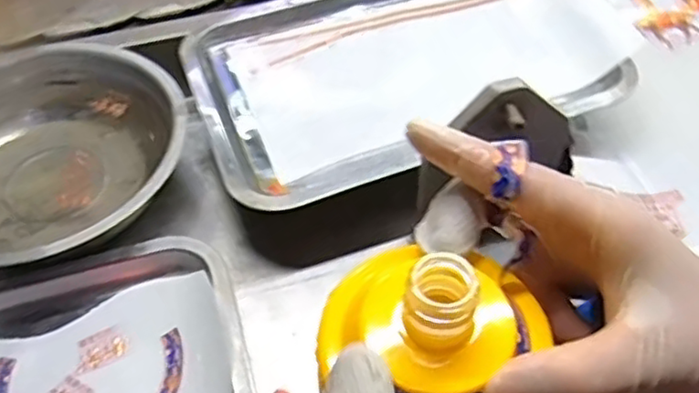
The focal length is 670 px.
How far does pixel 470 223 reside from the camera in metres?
0.265

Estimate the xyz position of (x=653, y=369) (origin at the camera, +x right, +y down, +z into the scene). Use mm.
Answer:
(104, 59, 224)

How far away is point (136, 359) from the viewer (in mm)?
418

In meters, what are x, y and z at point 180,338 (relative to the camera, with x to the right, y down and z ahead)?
(-0.106, 0.089, 0.423)

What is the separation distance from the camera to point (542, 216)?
0.248 m

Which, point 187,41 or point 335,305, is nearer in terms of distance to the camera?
point 335,305

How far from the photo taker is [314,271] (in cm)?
46.3

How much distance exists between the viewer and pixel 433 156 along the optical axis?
0.263m

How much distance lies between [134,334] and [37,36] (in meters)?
0.297

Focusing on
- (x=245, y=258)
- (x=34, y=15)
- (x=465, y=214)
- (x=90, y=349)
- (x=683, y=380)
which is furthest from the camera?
(x=34, y=15)

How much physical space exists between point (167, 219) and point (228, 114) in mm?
90

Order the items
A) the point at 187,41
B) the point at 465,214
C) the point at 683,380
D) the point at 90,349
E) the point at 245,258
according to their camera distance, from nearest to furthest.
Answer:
the point at 683,380 < the point at 465,214 < the point at 90,349 < the point at 245,258 < the point at 187,41

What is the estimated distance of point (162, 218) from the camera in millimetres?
498

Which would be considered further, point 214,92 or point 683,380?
point 214,92

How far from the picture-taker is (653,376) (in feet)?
0.735

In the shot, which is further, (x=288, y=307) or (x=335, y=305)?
(x=288, y=307)

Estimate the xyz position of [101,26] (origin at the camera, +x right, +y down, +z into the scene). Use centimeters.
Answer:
(-21.4, -14.7, 58.8)

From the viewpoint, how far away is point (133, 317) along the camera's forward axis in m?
0.434

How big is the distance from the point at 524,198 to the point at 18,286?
0.351m

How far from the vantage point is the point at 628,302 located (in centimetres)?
23.5

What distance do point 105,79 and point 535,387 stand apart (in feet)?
1.399

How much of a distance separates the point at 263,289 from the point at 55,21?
320 mm

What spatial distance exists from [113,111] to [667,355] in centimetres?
43.5
